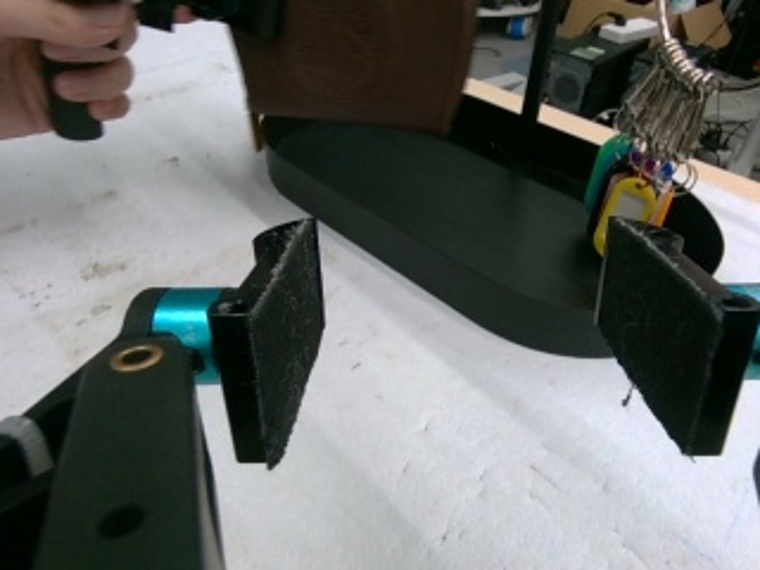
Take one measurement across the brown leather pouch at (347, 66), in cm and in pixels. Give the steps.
Physical span ≈ 10.5 cm
Opposite edges: (243, 66), (466, 66)
Apparent span = 466 - 243 = 223 px
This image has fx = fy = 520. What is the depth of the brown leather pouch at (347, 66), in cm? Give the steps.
Depth = focal length * physical span / apparent span = 520 * 10.5 / 223 = 24.5 cm
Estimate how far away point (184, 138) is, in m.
0.37
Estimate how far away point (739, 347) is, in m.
0.07
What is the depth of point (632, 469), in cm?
19.5
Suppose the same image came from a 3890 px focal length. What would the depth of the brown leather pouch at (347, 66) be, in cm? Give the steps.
Depth = focal length * physical span / apparent span = 3890 * 10.5 / 223 = 183.2 cm
